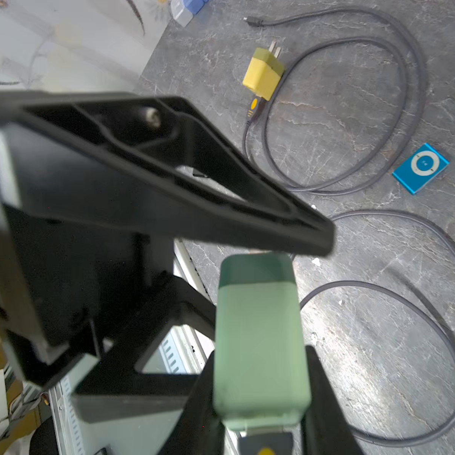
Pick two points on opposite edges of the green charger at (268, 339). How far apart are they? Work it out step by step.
True span ≈ 2.5 cm
Edge pixels: (215, 344), (303, 337)
Apparent span = √((303 − 215)² + (344 − 337)²) = 88 px
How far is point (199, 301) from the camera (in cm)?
13.5
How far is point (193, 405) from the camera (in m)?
0.067
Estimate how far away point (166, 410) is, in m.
0.069
